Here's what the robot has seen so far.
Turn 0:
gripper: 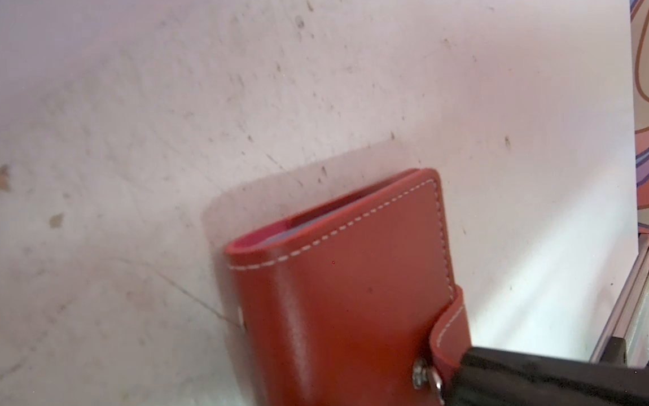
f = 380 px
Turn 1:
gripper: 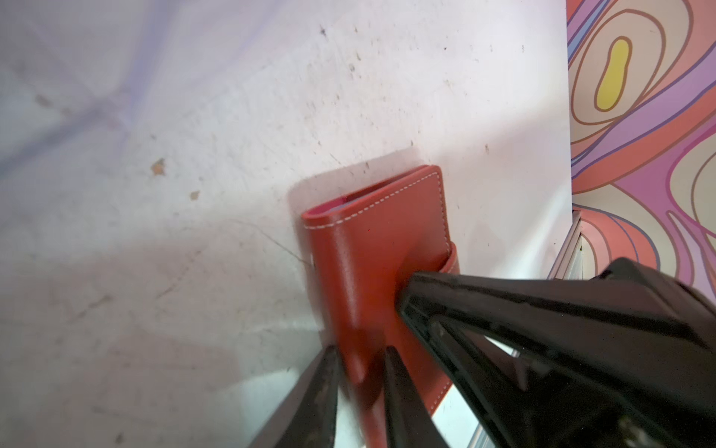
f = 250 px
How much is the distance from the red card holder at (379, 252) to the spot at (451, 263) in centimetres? 5 centimeters
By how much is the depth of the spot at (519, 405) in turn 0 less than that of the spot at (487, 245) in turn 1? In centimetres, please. 11 centimeters
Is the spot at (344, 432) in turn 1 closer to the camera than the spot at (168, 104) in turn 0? no
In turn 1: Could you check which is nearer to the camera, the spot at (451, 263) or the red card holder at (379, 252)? the red card holder at (379, 252)
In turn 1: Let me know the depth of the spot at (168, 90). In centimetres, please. 6 centimeters
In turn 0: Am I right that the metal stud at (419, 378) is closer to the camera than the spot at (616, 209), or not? yes
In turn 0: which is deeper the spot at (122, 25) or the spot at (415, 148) the spot at (415, 148)
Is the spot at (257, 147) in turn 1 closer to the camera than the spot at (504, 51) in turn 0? yes
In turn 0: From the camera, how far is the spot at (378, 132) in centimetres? 12 centimeters
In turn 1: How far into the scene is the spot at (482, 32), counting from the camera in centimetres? 18 centimeters
